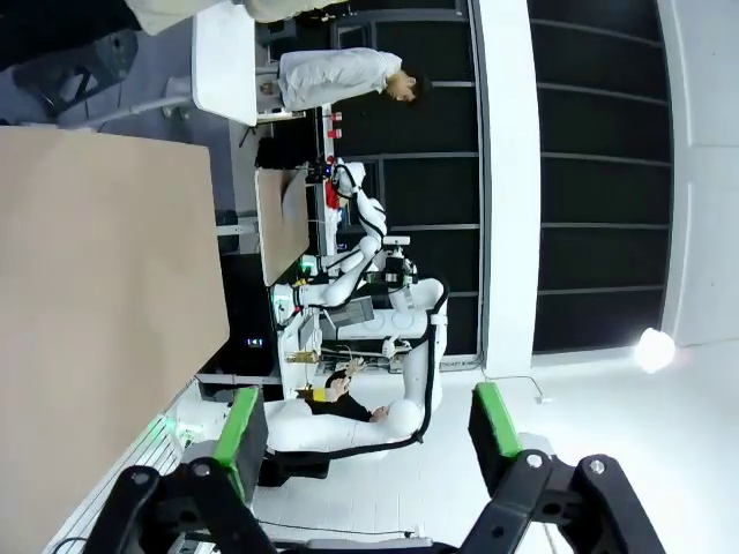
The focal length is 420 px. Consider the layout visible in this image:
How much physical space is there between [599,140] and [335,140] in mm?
3288

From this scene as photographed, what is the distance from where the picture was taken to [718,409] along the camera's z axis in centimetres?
361.1

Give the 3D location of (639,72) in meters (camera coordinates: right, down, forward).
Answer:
(3.572, -2.817, 4.155)

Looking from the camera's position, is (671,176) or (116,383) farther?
(671,176)

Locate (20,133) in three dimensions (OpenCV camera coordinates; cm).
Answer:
(-50.7, -22.4, 42.7)

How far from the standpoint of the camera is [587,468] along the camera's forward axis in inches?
3.48

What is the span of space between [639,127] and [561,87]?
1.241m

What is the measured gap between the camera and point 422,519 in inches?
114.92

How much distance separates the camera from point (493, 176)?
4.503 meters

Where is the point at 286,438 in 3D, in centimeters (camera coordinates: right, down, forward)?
(-21.7, 40.9, 106.7)

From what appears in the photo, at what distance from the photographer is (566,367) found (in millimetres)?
5094

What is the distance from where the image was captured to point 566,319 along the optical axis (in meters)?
5.128

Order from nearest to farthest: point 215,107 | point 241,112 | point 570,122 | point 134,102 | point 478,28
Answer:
point 215,107
point 241,112
point 134,102
point 478,28
point 570,122

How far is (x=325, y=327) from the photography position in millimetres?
3954

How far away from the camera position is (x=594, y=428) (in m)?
3.820

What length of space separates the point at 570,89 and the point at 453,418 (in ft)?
13.507

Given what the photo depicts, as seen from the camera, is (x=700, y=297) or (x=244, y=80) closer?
(x=244, y=80)

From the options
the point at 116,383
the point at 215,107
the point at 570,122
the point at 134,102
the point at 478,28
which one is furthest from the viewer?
the point at 570,122

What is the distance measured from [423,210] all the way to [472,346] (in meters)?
1.897

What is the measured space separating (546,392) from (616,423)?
967 mm

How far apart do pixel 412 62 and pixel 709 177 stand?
396.1 cm

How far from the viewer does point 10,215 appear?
42.7 centimetres

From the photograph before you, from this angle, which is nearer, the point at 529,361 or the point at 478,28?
the point at 478,28
